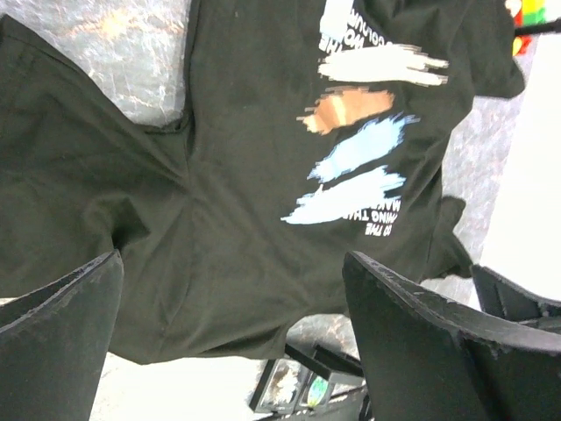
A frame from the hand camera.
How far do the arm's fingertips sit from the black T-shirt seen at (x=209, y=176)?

168 mm

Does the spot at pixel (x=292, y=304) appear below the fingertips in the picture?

yes

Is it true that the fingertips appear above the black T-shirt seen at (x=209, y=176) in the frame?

no

